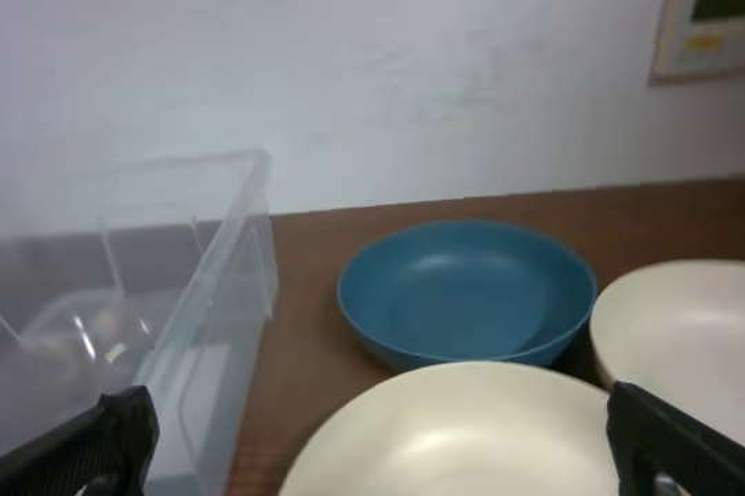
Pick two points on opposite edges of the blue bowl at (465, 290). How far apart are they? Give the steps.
True size ~ 19.6 cm
Edges: (340, 299), (596, 289)
Size in the image = sqrt((596 - 340)**2 + (299 - 289)**2) = 256 px
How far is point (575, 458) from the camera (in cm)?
25.5
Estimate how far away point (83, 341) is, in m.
0.417
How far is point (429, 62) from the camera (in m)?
0.543
